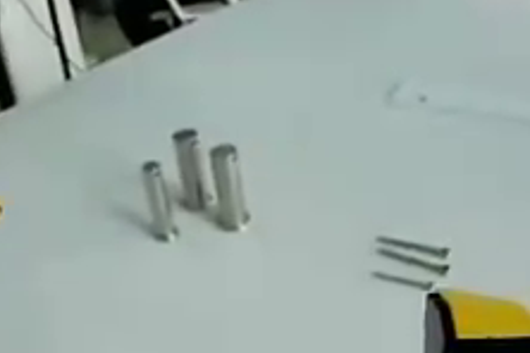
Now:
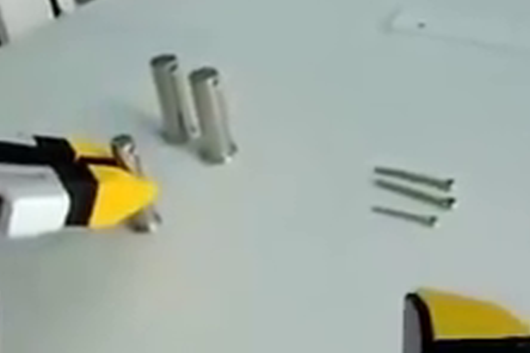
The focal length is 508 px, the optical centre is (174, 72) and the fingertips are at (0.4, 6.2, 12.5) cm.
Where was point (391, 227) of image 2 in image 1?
[390, 292]
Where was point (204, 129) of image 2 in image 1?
[221, 200]
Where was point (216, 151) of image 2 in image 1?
[231, 219]
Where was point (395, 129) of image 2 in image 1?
[396, 201]
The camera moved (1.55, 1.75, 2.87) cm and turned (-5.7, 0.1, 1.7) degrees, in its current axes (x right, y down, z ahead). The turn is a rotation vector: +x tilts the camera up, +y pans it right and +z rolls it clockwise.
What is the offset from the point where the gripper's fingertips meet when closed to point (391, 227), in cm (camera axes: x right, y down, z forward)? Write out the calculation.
Match in image 1: (390, 292)
Lens distortion: too large to triangulate
Depth by eye ≈ 25.3 cm
Right of the camera ≈ 11.9 cm
Down from the camera ≈ 8.6 cm
From the fingertips = (right, down, depth) - fingertips = (11.9, 8.6, 25.3) - (0.4, 6.2, 12.5) = (11.5, 2.4, 12.8) cm
Would closing now pinch that exact spot? no
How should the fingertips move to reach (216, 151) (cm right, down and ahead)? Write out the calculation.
Match in image 1: (231, 219)
Lens distortion: too large to triangulate
Depth by eye ≈ 33.9 cm
Right of the camera = (x - centre x) * depth / focal length = (216 - 174) * 33.9 / 508 = 2.8 cm
Down from the camera = (y - centre y) * depth / focal length = (151 - 72) * 33.9 / 508 = 5.3 cm
From the fingertips = (right, down, depth) - fingertips = (2.8, 5.3, 33.9) - (0.4, 6.2, 12.5) = (2.4, -0.9, 21.4) cm
Would closing now pinch that exact spot? no
